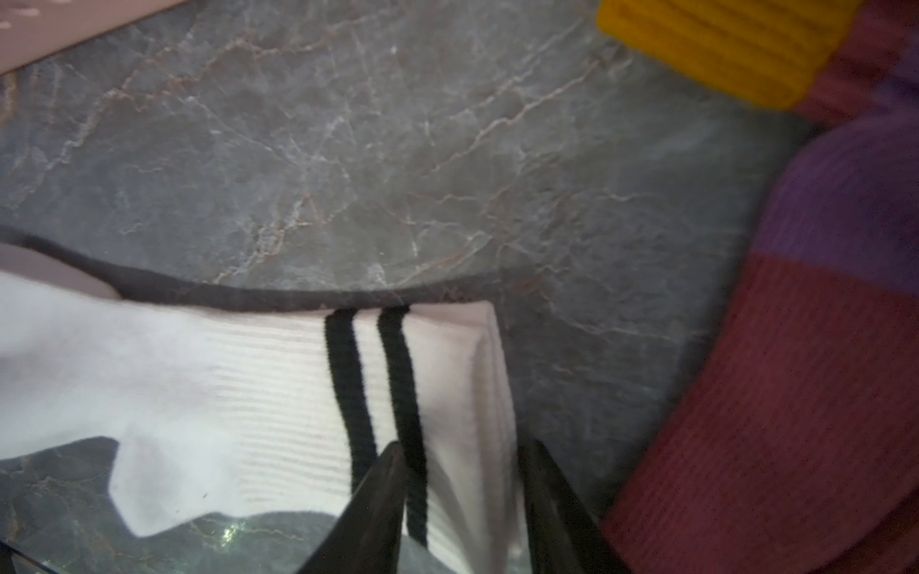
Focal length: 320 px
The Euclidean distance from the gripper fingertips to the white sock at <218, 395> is 9.3 cm.
